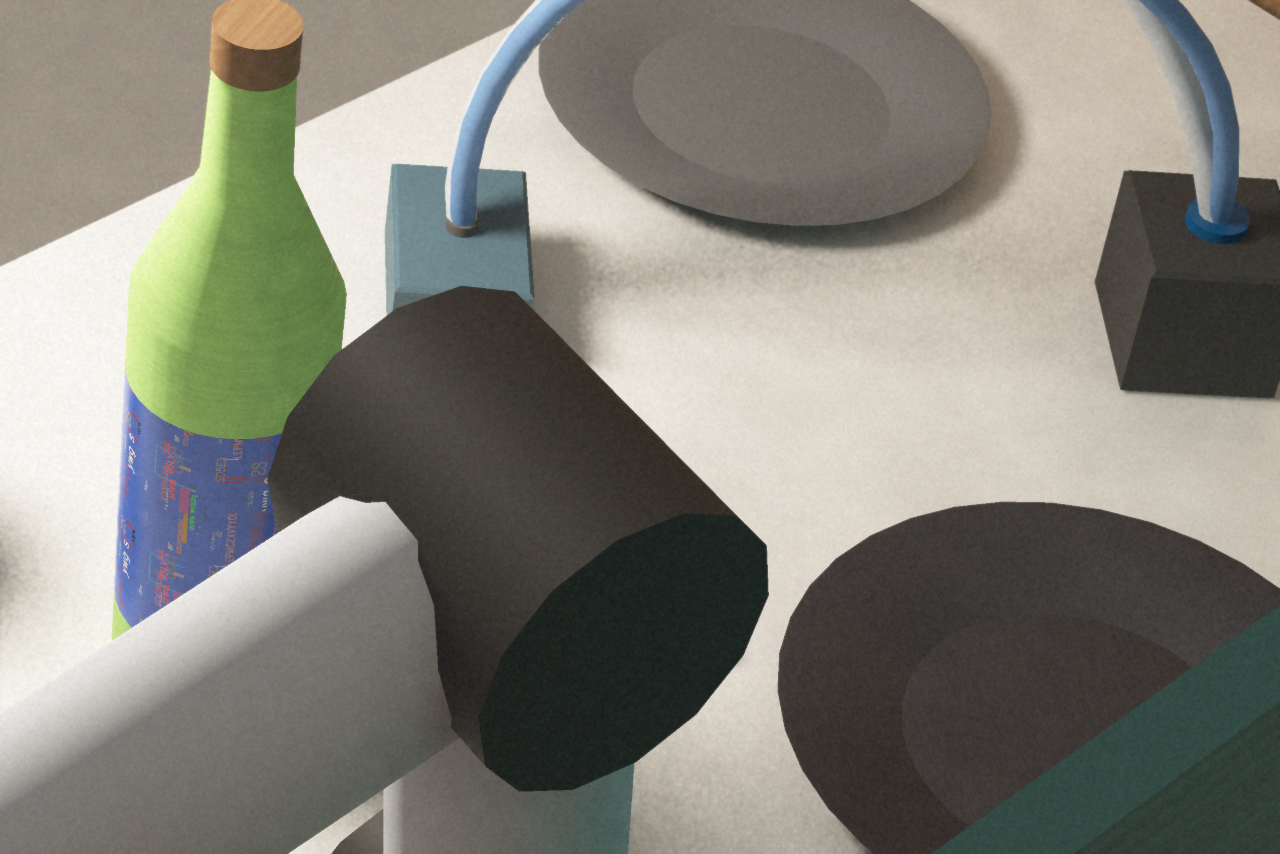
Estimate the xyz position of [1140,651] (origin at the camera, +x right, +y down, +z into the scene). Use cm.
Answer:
(19.9, 8.9, 152.2)

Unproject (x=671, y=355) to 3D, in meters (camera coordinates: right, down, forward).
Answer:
(0.013, -0.030, 1.628)

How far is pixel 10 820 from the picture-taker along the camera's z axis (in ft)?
3.119

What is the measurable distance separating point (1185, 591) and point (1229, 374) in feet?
0.464

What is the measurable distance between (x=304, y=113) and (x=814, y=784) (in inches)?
75.95

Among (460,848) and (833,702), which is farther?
(833,702)

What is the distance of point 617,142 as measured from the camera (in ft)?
5.626

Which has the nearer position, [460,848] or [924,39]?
[460,848]

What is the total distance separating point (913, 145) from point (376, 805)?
482 millimetres

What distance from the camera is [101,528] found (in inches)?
59.26

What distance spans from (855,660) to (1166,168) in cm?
39.0

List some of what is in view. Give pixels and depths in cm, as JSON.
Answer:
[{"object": "bottle", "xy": [222, 327], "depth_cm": 130.3}]

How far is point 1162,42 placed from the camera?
157.7cm

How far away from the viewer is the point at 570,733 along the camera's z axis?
100.3 centimetres

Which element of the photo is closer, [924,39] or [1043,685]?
[1043,685]

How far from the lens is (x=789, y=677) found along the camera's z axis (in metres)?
1.466

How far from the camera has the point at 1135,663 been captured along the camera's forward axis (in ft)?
4.974

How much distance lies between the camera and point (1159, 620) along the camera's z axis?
1532 millimetres
